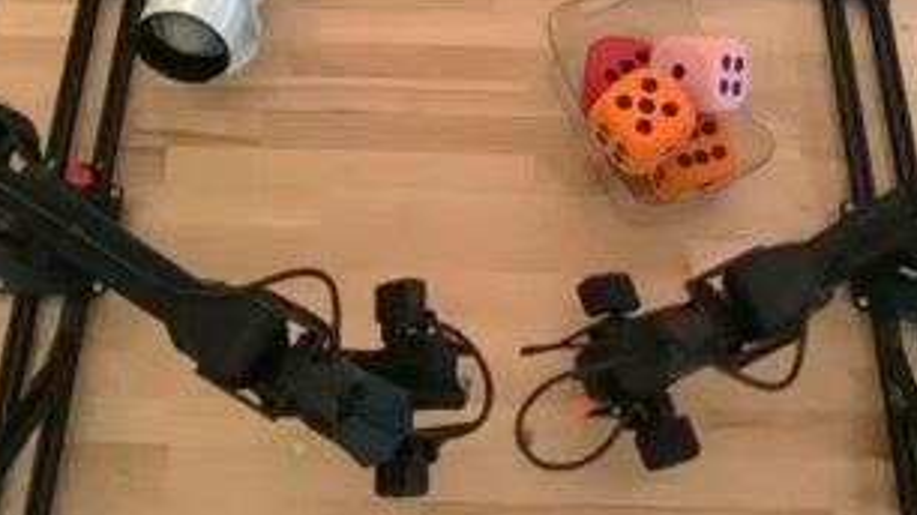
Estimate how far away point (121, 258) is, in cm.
68.0
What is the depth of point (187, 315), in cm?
69.6
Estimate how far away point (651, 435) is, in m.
0.870
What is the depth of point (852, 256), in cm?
73.4
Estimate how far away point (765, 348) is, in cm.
78.3
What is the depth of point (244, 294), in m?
0.713
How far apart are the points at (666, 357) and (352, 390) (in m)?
0.259
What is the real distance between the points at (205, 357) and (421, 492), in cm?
21.2
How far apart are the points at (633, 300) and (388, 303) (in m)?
0.257
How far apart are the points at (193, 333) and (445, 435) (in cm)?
24.7
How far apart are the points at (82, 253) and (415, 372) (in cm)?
26.8
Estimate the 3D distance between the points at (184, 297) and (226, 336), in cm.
4.2
